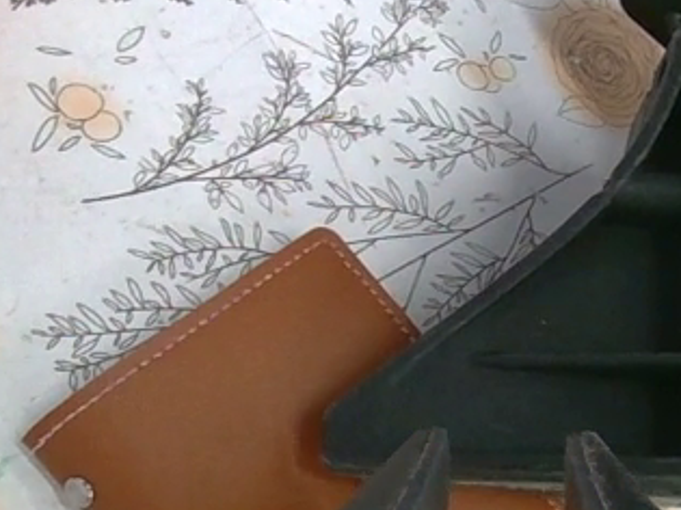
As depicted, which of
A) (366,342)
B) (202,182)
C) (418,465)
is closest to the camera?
(418,465)

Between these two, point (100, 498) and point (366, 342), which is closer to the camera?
point (100, 498)

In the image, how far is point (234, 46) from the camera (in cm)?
25.3

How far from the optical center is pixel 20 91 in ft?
0.765

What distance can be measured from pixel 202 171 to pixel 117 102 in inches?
0.98

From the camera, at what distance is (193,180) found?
0.236 m

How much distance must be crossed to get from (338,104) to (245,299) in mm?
69

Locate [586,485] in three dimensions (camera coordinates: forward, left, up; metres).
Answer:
(0.111, -0.030, -0.029)

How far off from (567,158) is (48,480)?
0.161m

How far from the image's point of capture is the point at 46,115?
0.764 ft

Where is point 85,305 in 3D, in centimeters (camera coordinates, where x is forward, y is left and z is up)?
(21.9, 5.5, -1.2)

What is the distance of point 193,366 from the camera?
20.2 centimetres

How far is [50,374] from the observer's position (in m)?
0.211

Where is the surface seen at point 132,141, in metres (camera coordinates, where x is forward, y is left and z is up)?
(0.236, 0.047, 0.026)

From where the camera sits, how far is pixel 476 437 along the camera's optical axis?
184mm

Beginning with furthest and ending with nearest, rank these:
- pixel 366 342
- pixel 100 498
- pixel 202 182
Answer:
pixel 202 182 → pixel 366 342 → pixel 100 498

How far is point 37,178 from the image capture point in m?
0.227

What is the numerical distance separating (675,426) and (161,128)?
5.53 inches

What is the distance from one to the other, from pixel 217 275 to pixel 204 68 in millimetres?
55

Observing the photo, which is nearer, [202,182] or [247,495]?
[247,495]

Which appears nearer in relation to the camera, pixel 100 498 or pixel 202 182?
pixel 100 498

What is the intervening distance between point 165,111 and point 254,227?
3.5cm

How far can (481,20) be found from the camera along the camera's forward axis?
0.278m
